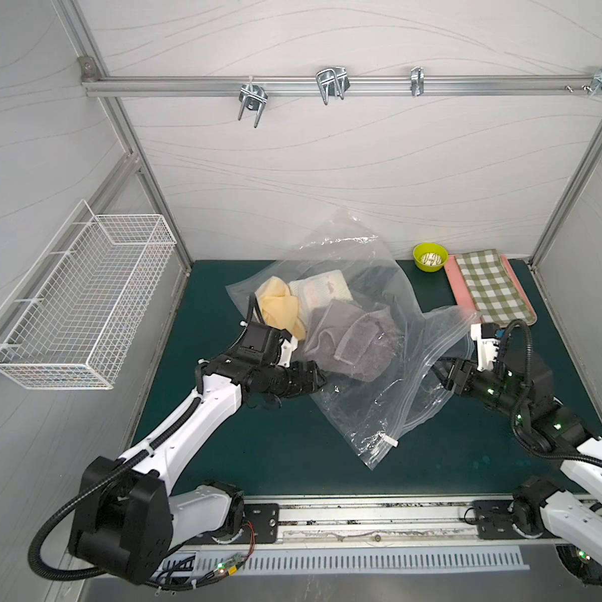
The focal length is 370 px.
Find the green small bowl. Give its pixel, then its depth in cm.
(429, 257), 121.4 cm
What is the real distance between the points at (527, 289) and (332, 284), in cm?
61.2
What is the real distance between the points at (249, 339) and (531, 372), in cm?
47.1
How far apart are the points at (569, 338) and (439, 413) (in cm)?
54.0
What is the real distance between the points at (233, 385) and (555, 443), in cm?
48.9
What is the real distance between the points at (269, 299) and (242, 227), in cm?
25.1
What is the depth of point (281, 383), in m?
0.718
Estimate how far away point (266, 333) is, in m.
0.669
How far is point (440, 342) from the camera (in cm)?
74.7
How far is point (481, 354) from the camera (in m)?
0.682
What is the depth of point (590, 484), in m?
0.515
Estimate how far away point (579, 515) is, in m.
0.607
